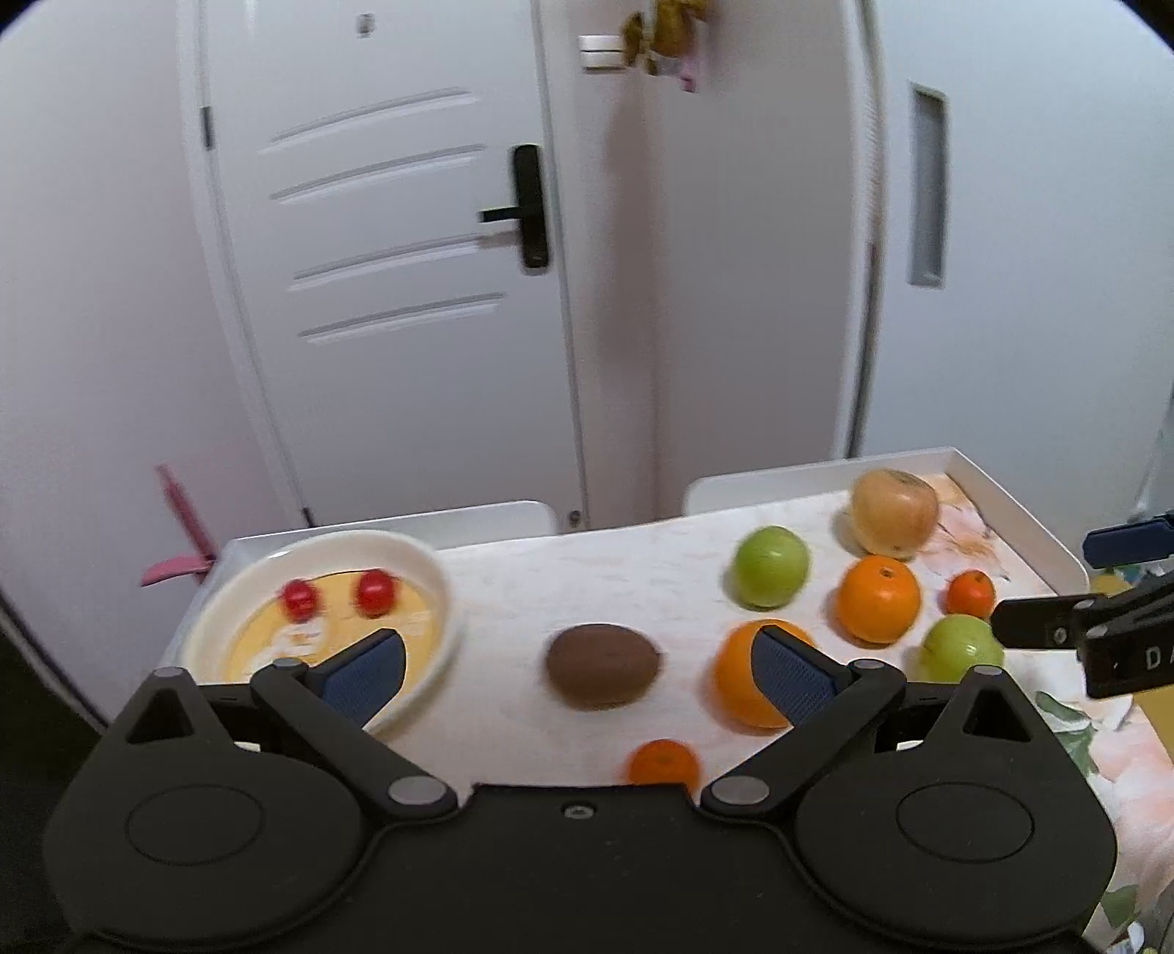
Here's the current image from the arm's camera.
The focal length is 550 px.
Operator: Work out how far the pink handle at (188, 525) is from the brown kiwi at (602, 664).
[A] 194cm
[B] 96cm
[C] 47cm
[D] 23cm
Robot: C
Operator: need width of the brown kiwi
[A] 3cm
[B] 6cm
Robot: B
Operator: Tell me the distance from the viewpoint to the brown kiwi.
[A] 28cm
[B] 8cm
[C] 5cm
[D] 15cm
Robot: A
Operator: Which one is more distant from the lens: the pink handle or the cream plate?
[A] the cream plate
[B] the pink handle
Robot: B
